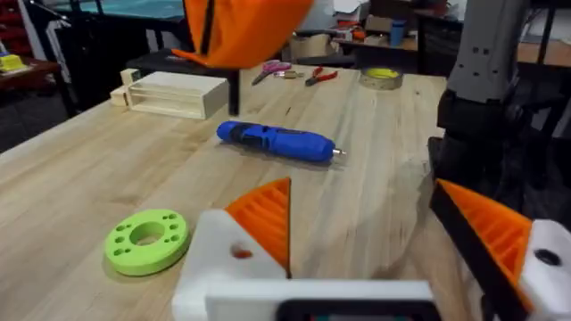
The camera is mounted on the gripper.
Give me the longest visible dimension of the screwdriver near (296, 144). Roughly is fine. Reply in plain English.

It's 9 inches long.

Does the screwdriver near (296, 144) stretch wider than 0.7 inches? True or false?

true

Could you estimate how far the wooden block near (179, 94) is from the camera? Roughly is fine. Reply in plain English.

Its depth is about 26 inches.

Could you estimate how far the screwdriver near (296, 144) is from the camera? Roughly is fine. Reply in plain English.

20 inches, roughly.

